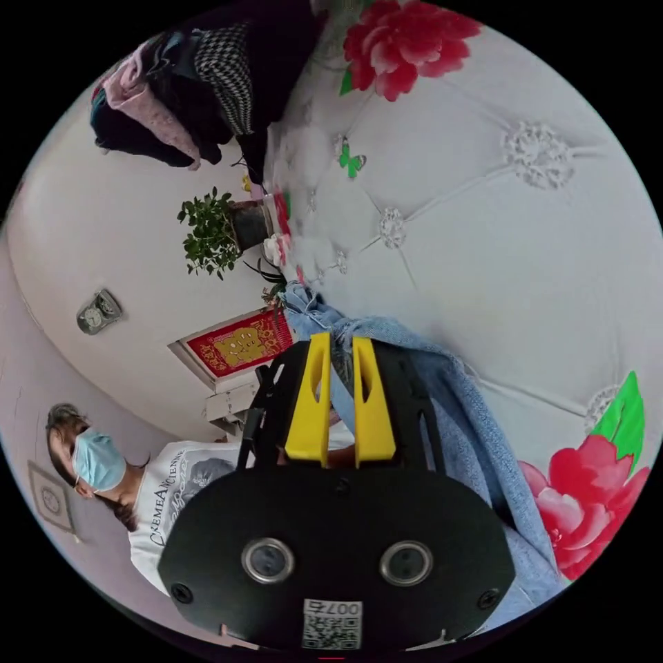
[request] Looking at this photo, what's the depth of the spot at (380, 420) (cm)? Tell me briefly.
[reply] Its depth is about 6.9 centimeters.
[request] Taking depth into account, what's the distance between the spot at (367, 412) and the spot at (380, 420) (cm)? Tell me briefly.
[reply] Close to 0.6 centimeters.
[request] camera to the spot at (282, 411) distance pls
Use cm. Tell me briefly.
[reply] It's 7.2 centimeters away.
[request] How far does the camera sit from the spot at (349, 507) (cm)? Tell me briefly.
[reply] 4.0 centimeters or so.
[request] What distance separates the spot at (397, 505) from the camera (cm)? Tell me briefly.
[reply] It's roughly 3.9 centimeters from the lens.
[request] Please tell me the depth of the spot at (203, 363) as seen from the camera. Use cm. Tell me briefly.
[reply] Around 187.3 centimeters.
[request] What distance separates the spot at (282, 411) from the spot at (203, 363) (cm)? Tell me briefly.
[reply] They're about 230.6 centimeters apart.
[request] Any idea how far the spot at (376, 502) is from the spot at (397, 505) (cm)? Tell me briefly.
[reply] It's about 0.6 centimeters.
